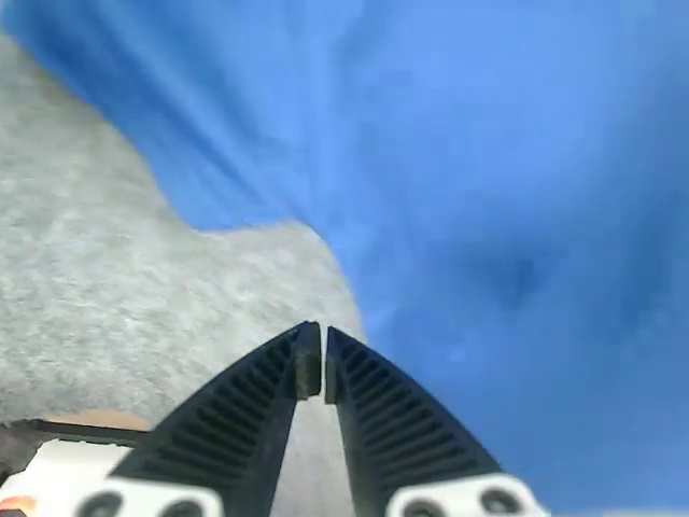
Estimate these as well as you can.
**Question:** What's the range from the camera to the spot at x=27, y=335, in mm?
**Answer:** 219mm

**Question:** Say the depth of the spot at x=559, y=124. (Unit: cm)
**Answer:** 17.7cm

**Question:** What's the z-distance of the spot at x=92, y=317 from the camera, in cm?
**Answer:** 21.7cm

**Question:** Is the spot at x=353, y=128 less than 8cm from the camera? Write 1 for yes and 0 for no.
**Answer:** 0

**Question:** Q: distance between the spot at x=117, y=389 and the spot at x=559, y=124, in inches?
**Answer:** 8.8in

